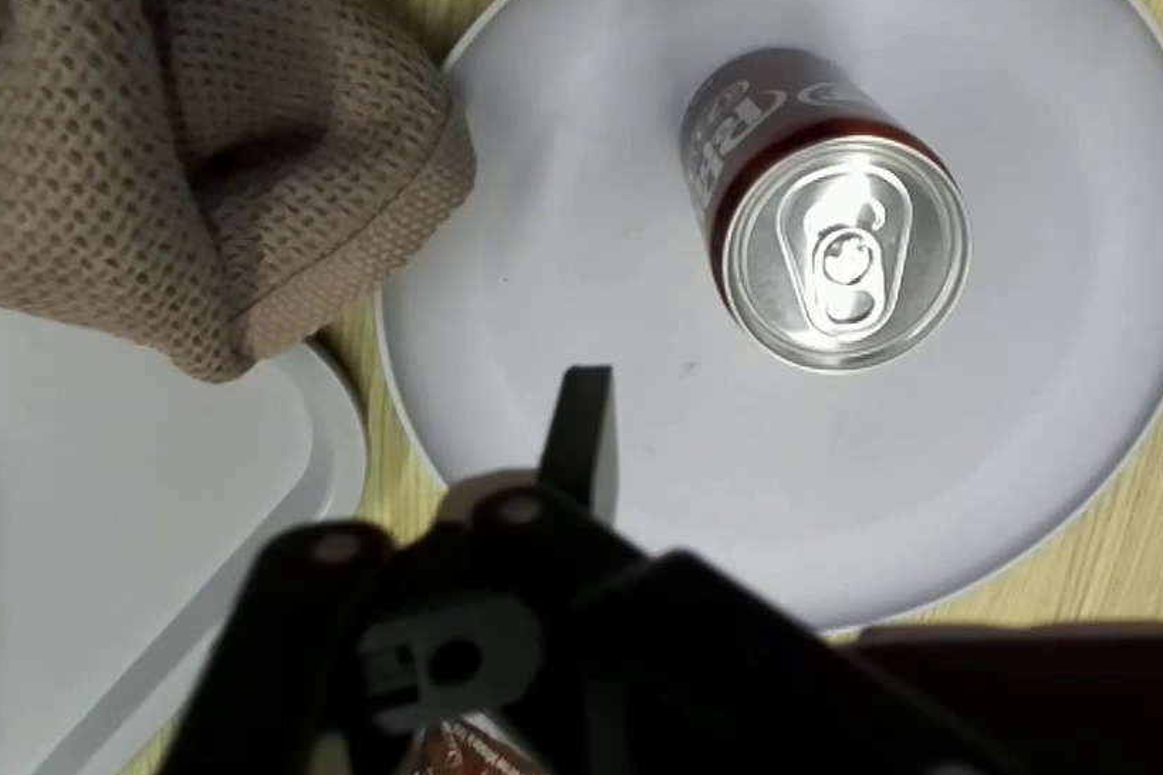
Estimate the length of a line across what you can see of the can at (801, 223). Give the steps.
Physical size ≈ 5.3 cm
Edge pixels: (727, 306), (896, 120)
Apparent size = √((896 - 727)² + (306 - 120)²) = 251 px
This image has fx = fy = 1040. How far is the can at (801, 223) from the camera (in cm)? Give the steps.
Depth = focal length × physical size / apparent size = 1040 × 5.3 / 251 = 22.0 cm
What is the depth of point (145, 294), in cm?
23.9
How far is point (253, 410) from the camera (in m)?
0.336
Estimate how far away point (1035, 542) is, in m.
0.374
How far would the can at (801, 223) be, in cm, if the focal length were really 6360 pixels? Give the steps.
Depth = focal length × physical size / apparent size = 6360 × 5.3 / 251 = 134.3 cm
